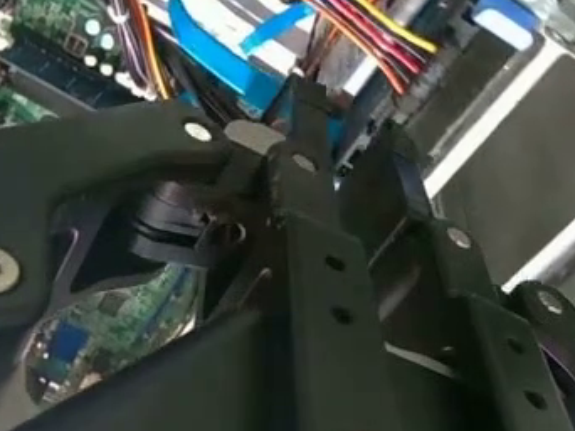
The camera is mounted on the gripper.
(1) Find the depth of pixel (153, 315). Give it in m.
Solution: 0.451 m.
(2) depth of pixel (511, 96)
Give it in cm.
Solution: 19.2 cm.
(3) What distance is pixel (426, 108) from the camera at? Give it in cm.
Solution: 19.9 cm.
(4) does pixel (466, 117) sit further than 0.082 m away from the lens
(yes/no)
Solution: Yes.
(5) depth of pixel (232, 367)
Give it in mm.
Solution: 80 mm.
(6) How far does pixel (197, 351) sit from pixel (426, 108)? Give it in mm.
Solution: 138 mm.
